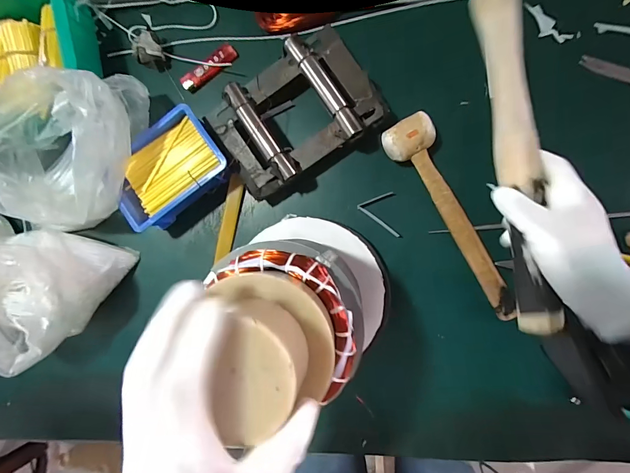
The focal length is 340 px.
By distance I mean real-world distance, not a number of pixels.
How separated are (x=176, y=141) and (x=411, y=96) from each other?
30.9 cm

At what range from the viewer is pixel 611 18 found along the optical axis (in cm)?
41.4

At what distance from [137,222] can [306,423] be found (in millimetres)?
339

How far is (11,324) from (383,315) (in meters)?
0.478

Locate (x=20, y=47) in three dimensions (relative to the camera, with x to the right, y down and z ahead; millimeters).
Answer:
(-377, -241, 432)

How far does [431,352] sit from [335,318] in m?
0.228

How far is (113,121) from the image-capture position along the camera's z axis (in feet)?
1.216

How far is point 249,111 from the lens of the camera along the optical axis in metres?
0.410

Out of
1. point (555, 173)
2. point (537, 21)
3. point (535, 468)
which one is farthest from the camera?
point (535, 468)

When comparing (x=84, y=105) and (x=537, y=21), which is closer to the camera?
(x=84, y=105)

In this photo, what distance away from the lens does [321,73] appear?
40.2 cm

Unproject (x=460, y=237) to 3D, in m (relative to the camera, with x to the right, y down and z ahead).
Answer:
(0.175, 0.002, 0.404)

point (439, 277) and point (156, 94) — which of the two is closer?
point (439, 277)

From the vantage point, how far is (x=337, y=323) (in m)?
0.267

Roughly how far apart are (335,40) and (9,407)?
2.363 feet

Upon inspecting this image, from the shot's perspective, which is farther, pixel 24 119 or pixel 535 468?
pixel 535 468

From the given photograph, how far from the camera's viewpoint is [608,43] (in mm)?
421

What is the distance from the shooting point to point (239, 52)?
0.457 metres

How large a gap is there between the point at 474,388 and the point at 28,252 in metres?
0.552

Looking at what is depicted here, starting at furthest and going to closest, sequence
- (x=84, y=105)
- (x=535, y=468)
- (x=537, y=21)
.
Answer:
(x=535, y=468) → (x=537, y=21) → (x=84, y=105)

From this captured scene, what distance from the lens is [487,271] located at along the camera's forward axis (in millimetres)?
400

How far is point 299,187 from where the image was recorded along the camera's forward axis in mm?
450

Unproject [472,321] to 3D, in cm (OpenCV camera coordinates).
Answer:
(19.5, 10.5, 41.8)
